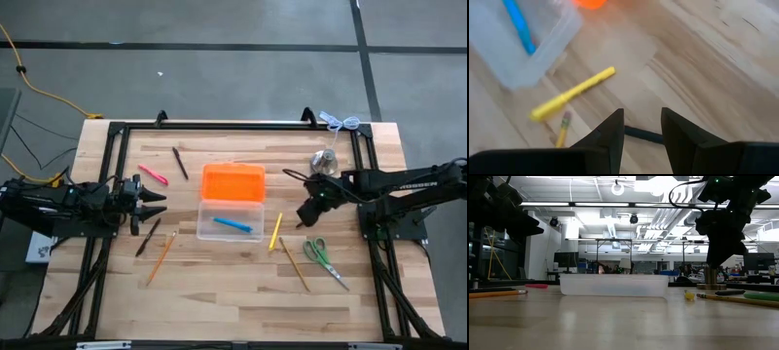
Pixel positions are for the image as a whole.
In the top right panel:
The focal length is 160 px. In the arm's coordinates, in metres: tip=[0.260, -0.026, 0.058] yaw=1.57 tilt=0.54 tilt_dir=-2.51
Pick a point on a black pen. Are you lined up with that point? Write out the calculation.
Black pen: pixel (644, 136)
Going straight down, the gripper lands at: (657, 107)
Offset right in the picture ≈ -0.013 m
Offset up in the picture ≈ -0.031 m
Picture right, in the arm's axes = (cos(yaw), sin(yaw)) = (cos(1.57), sin(1.57)) = (0.001, 1.000)
Picture up, in the arm's axes = (-sin(yaw), cos(yaw)) = (-1.000, 0.001)
Move = offset right × picture right + offset up × picture up = -0.013 × (0.001, 1.000) + (-0.031) × (-1.000, 0.001) = (0.031, -0.013) m
Target = tip + move = (0.260, -0.026) + (0.031, -0.013) = (0.291, -0.039) m
Length of the move = √(0.031² + (-0.013)²) = 0.034 m
Lined up (within 0.02 m)? 0.034 ≥ 0.02, so no
